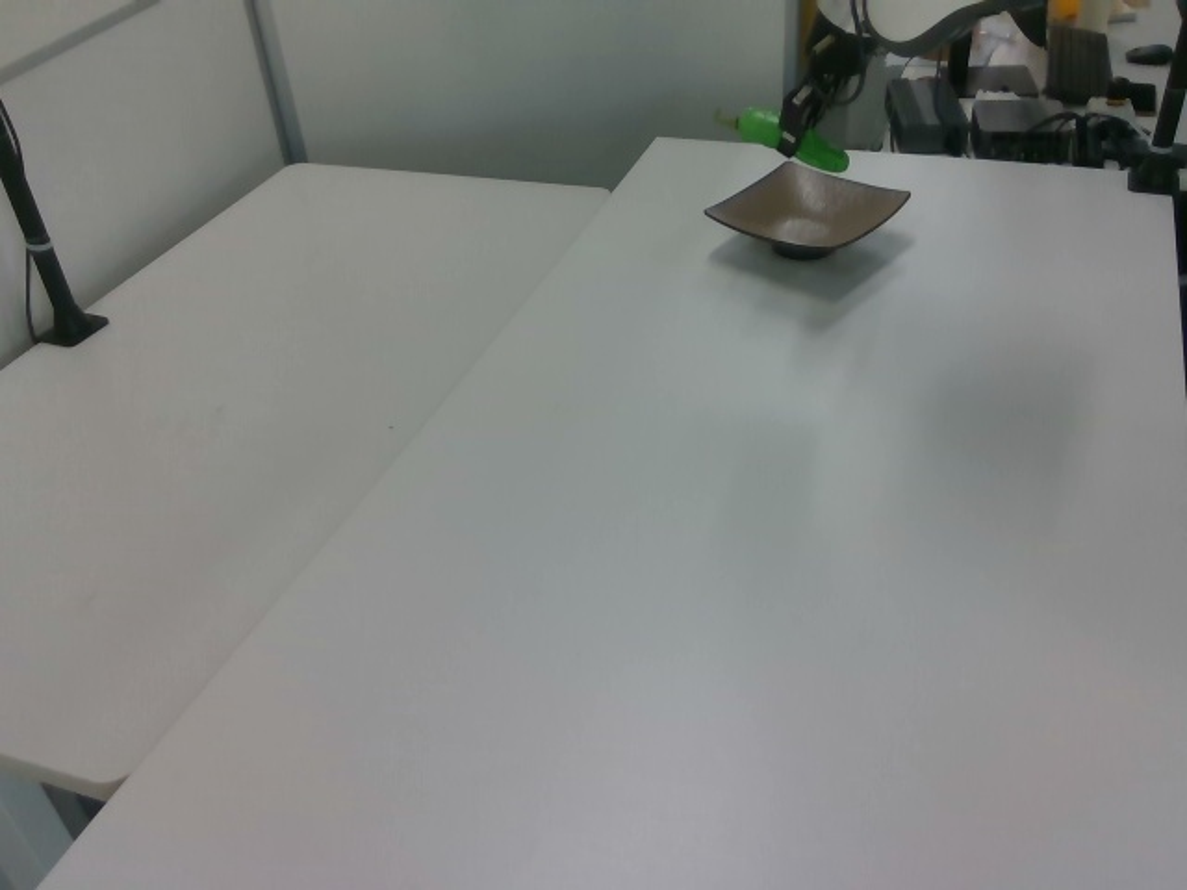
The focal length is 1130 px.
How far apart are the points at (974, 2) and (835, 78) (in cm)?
28.3
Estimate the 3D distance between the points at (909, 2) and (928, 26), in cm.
2.8
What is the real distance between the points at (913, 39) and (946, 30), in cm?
3.1
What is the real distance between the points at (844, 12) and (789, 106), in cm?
12.0
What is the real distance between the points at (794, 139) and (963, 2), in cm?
33.2
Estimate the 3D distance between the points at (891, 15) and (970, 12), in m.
0.07
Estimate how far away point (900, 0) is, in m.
1.04
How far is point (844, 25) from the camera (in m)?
1.19
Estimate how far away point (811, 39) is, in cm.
124.0
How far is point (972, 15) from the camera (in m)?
1.02
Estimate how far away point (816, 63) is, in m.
1.24
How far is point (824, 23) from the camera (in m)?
1.22
